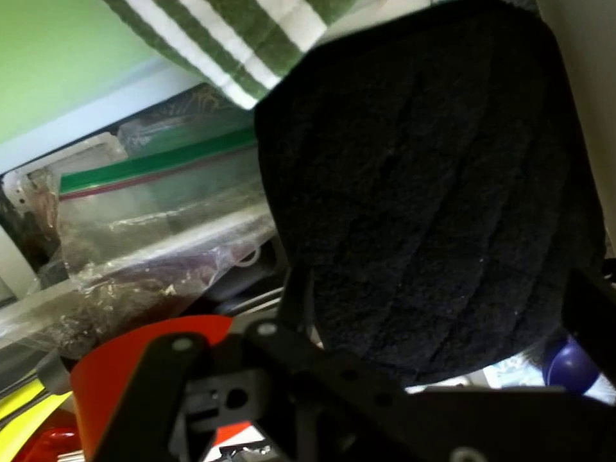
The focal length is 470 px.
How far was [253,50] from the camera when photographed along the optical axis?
0.162 meters

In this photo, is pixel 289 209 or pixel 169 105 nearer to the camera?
pixel 289 209

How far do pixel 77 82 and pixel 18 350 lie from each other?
0.477ft

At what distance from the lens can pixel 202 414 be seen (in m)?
0.111

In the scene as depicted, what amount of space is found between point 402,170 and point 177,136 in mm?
114

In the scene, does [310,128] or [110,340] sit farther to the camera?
[110,340]

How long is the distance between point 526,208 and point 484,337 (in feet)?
0.220

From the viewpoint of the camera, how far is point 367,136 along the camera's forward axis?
0.203 meters

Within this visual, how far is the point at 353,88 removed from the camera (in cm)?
20.1

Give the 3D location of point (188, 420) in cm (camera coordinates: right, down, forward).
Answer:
(-2.3, 3.6, 9.2)

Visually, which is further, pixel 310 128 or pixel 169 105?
pixel 169 105

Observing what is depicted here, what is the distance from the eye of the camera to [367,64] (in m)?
0.203

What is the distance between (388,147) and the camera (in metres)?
0.206

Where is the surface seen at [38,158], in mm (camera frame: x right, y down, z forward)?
(-135, -37, 249)

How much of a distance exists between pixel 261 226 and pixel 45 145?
11.0 cm

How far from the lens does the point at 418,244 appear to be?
8.36 inches

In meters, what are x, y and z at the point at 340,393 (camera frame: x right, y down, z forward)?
(0.006, 0.030, 0.086)

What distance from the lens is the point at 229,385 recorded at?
0.374ft

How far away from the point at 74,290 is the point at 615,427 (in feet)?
0.759

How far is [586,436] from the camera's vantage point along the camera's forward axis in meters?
0.080

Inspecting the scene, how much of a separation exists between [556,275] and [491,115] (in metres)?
0.089
